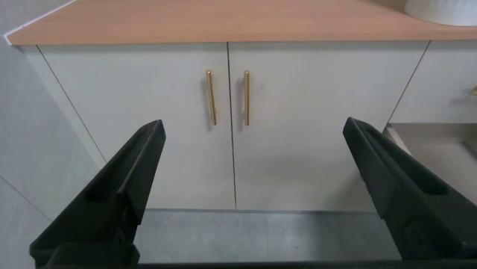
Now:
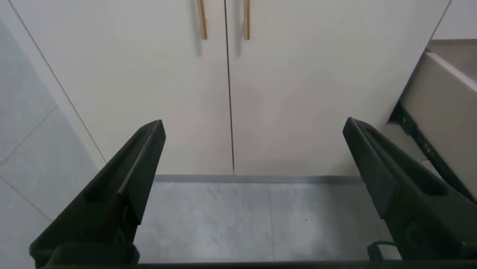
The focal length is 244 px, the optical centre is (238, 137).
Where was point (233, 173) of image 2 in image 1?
[235, 208]
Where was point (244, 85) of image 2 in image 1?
[244, 150]
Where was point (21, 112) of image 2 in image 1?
[70, 174]
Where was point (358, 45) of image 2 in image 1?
[334, 125]
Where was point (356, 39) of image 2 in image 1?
[332, 122]
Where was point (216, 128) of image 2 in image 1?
[221, 178]
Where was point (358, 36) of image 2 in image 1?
[333, 120]
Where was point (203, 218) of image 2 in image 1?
[210, 245]
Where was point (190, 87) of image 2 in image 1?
[201, 151]
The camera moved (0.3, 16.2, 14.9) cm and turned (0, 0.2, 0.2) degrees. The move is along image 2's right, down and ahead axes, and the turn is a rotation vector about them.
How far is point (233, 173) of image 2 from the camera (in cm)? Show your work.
Match in image 1: (235, 208)
Lens distortion: small
With the camera's turn undone = (235, 208) rotated by (0, -0.2, -0.2) degrees = (234, 208)
Disparity in y = 208 - 173 = 35 px
Pixels from centre = 208 - 137 = 71 px
Depth = (focal length · move down - pixels from centre · move ahead) / disparity = (244 · 16.2 - 71 · 14.9) / 35 = (3952.8 - 1057.9) / 35 = 2894.9 / 35 = 82.7 cm
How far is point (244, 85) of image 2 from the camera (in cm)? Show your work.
Match in image 1: (244, 150)
Lens distortion: small
With the camera's turn undone = (244, 150) rotated by (0, -0.2, -0.2) degrees = (243, 150)
Disparity in y = 150 - 85 = 65 px
Pixels from centre = 150 - 137 = 13 px
Depth = (focal length · move down - pixels from centre · move ahead) / disparity = (244 · 16.2 - 13 · 14.9) / 65 = (3952.8 - 193.7) / 65 = 3759.1 / 65 = 57.8 cm
